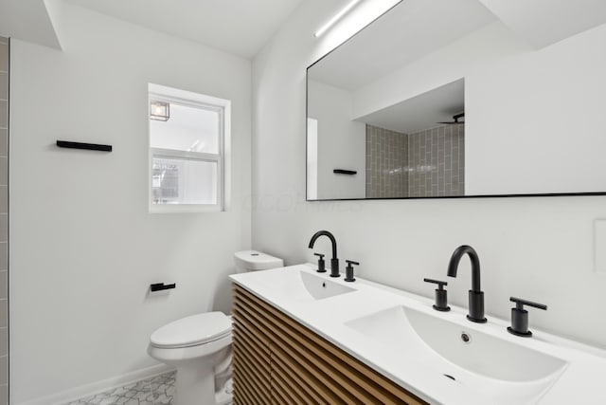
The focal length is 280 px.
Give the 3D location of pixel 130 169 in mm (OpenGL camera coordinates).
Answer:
(-1153, 221, -1890)

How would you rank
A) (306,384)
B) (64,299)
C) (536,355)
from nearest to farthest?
(536,355) → (306,384) → (64,299)

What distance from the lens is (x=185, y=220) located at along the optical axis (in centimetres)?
208

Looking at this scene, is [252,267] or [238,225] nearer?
[252,267]

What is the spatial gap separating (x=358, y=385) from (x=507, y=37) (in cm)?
103

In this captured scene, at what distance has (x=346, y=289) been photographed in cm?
120

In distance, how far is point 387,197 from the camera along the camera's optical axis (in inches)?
47.0

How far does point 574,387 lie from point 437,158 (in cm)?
70

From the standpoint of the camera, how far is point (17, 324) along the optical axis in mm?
1590

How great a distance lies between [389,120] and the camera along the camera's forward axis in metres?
1.18

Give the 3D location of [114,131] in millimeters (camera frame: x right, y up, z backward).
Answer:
(-1226, 461, -1839)

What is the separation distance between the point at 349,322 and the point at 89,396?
6.26 ft

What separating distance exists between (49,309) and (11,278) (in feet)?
0.86

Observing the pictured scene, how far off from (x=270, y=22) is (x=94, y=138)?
1.38 meters

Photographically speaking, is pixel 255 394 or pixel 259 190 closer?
pixel 255 394

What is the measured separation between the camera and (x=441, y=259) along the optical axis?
39.8 inches

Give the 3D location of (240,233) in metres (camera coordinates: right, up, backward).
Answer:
(-0.52, -0.26, -2.32)

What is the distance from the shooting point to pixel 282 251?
6.37 ft

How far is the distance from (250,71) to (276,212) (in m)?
1.28

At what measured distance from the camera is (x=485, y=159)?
2.87 feet

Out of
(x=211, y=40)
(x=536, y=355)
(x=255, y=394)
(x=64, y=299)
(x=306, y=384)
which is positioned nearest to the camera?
(x=536, y=355)

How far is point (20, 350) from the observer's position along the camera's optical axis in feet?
5.23

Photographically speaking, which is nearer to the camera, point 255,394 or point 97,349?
point 255,394
